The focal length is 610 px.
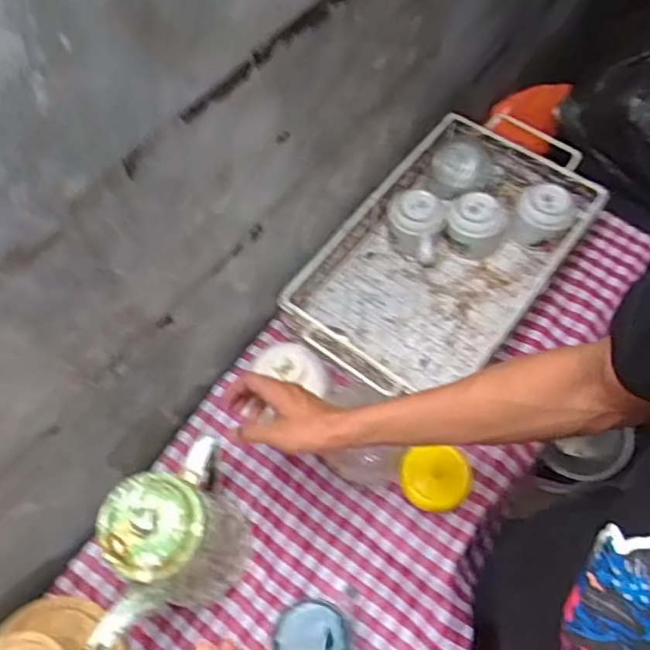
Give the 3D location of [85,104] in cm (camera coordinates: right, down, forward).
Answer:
(-16.0, -14.7, 40.6)

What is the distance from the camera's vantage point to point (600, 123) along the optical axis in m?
0.871

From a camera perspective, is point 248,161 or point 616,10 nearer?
point 248,161

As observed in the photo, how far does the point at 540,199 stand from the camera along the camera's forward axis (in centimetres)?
85.1

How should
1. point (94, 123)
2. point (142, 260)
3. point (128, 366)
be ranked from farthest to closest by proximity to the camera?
point (128, 366), point (142, 260), point (94, 123)

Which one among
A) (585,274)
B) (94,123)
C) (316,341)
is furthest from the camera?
(585,274)

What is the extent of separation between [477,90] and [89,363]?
3.003 feet

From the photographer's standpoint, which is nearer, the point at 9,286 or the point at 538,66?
the point at 9,286

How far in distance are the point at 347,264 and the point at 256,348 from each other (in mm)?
182

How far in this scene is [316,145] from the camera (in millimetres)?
688

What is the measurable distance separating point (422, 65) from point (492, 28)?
1.001 ft

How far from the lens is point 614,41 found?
1.375m

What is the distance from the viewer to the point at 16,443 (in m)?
0.544

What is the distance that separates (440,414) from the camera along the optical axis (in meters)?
0.538

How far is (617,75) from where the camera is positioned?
0.866 metres

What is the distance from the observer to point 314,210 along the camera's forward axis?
797 mm

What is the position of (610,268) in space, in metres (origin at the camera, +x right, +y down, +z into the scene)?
(0.403, -0.080, 0.860)

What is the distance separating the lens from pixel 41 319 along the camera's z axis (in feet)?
1.586

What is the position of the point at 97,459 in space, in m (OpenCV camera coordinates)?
(-0.255, 0.150, 0.682)

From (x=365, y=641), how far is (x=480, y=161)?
0.656m

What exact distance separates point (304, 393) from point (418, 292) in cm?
31.1

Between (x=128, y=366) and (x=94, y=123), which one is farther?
(x=128, y=366)

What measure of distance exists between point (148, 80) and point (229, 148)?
123mm
